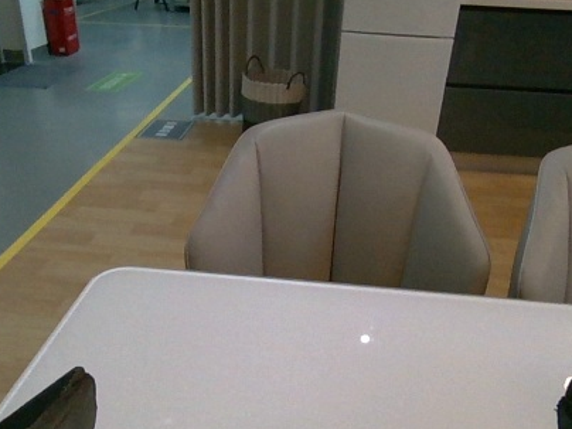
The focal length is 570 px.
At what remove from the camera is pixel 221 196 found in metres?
0.905

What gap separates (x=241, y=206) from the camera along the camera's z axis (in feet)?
2.979

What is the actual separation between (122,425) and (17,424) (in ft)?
1.702

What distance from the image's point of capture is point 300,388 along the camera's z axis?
608mm

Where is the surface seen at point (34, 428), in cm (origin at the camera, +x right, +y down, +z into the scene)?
(-3.6, 3.0, 7.7)

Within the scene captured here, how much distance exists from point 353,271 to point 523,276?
0.894 feet

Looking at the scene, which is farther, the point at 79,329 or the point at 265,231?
the point at 265,231

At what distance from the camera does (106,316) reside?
72.1cm

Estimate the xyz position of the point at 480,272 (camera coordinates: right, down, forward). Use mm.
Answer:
(295, 89, 857)

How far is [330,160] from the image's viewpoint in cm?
94.0

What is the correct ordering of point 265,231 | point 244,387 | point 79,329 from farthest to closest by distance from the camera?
point 265,231, point 79,329, point 244,387

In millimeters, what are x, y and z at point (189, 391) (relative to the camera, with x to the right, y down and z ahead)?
(-106, 193, 597)

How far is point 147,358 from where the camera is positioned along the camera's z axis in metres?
0.646

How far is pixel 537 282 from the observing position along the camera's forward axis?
83.9 centimetres

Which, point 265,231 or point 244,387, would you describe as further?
point 265,231

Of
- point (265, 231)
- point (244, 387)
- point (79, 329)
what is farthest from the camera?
point (265, 231)

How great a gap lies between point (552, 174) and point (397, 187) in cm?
24.3

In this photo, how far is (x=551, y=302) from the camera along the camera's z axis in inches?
34.11

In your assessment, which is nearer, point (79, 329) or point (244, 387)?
point (244, 387)

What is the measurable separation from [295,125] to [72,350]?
1.593 ft

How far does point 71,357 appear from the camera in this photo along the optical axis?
0.644m

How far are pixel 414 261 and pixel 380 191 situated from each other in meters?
0.127

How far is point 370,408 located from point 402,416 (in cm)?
3.5
